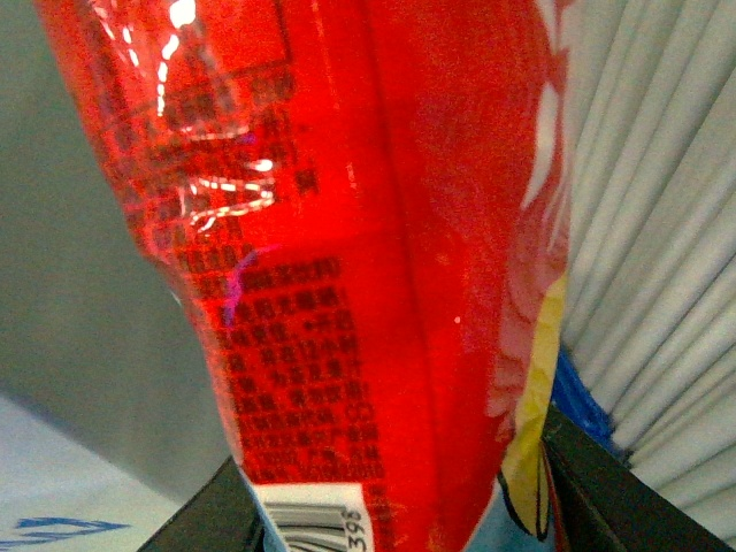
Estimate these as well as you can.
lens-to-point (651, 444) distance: 35.1cm
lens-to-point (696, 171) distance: 30.6cm
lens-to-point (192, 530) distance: 6.2cm
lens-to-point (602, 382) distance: 41.4cm
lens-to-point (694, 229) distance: 31.4cm
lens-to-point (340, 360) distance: 6.2cm
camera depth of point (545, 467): 7.7cm
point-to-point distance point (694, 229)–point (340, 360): 34.4cm
